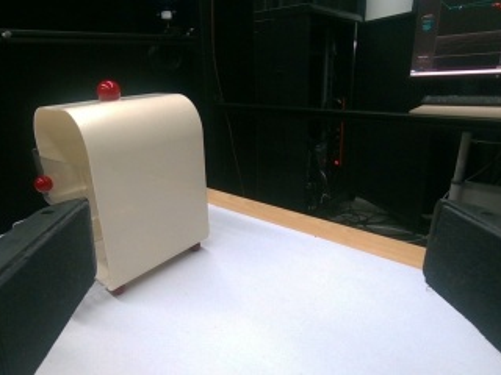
object width the cream arched cabinet @ (138, 180) (mm): 187
camera depth of the cream arched cabinet @ (138, 180) (mm): 372
